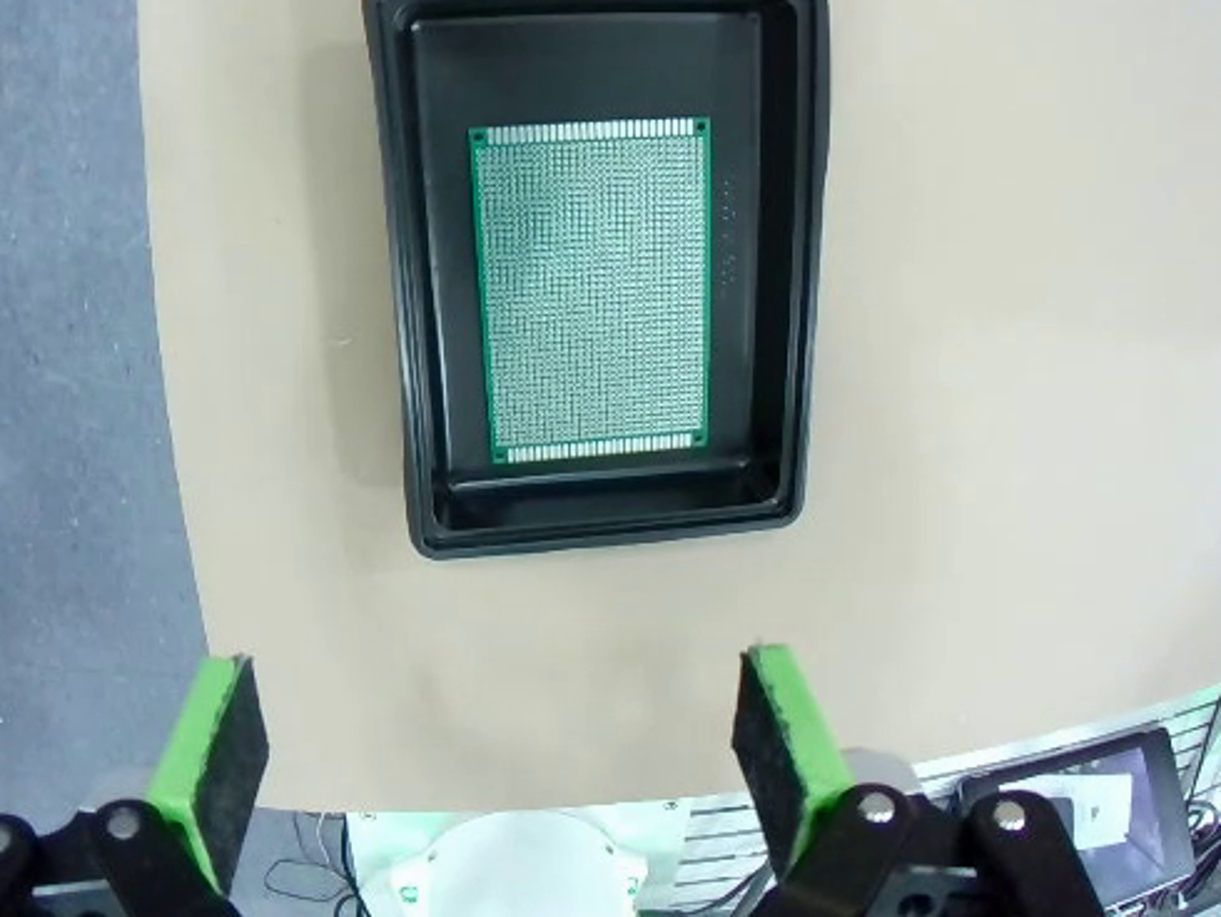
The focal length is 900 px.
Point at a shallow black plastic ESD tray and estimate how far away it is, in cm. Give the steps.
Location: (479, 46)
Endpoints: (391, 266), (818, 233)
Size in pixels = sqrt((818 - 391)^2 + (266 - 233)^2) = 428 px
True size: about 13.4 cm
Distance = focal length * true size / size in pixels = 900 * 13.4 / 428 = 28.2 cm
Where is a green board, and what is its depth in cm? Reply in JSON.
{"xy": [589, 208], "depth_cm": 29.0}
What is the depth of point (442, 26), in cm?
26.4
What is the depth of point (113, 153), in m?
1.089
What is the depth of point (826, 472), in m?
0.337
